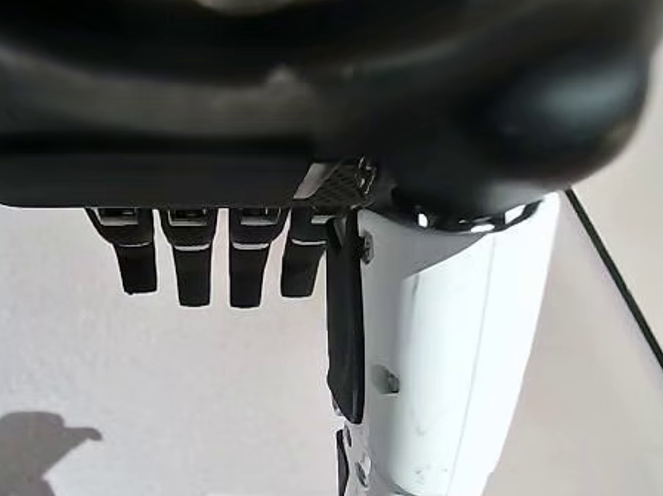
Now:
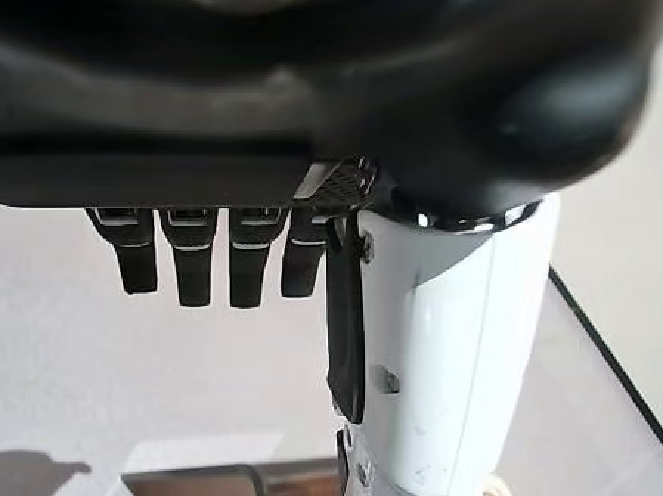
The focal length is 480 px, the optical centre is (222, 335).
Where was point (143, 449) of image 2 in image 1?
out of view
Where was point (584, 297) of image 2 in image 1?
out of view
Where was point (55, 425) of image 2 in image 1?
[130, 462]
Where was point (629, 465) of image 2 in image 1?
out of view
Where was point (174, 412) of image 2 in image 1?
[251, 466]
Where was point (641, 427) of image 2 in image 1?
out of view
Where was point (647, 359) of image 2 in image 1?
out of view
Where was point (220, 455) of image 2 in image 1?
out of view
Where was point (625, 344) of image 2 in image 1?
out of view
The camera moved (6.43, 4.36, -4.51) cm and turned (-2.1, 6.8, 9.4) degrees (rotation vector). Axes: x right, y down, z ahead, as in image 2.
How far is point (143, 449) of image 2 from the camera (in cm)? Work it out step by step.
Match in image 1: out of view, so can't triangulate
Estimated depth ~ 72.6 cm
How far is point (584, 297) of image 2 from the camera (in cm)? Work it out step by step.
Match in image 1: out of view, so can't triangulate
Estimated depth ~ 180.4 cm
